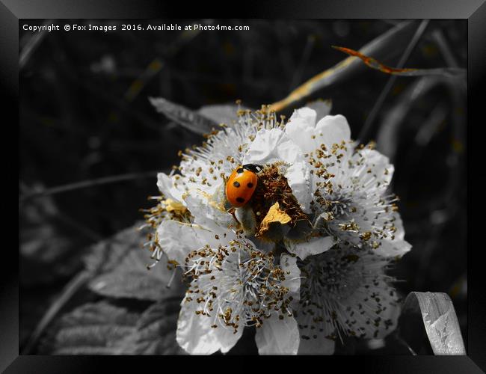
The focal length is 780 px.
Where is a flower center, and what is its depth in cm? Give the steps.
Pixel: (237, 286)
Endpoints: (188, 270), (290, 301)
Size in pixels = sqrt((290 - 188)^2 + (301 - 270)^2) = 107 px
Actual size: about 1.7 cm
Distance = focal length * actual size / size in pixels = 780 * 1.7 / 107 = 12.4 cm
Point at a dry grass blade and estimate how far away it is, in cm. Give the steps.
Pixel: (351, 63)
Endpoints: (270, 109), (416, 22)
Size in pixels = sqrt((416 - 270)^2 + (109 - 22)^2) = 170 px
Actual size: about 3.2 cm
Distance = focal length * actual size / size in pixels = 780 * 3.2 / 170 = 14.7 cm
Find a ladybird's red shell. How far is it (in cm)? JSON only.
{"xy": [241, 186], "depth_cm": 11.6}
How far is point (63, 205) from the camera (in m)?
0.193
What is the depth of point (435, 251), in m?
0.192
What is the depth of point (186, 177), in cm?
13.0
